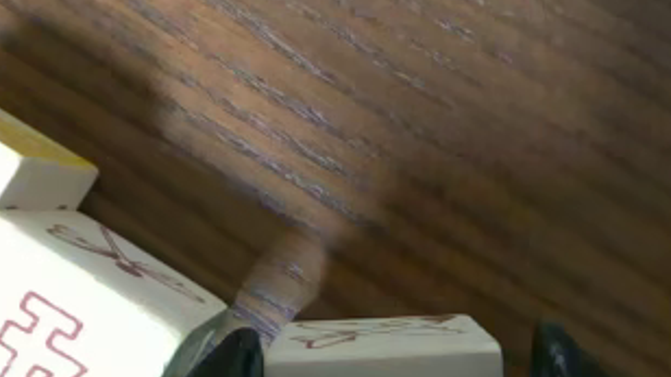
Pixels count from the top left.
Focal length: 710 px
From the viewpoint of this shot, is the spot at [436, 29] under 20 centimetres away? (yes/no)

yes

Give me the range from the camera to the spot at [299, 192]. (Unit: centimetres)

about 12.1 centimetres

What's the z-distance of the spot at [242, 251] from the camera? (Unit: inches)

about 4.8 inches

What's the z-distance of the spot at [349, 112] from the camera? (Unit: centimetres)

about 12.1 centimetres

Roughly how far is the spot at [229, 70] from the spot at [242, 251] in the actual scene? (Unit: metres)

about 0.031 metres

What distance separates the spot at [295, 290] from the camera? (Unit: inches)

about 4.7 inches

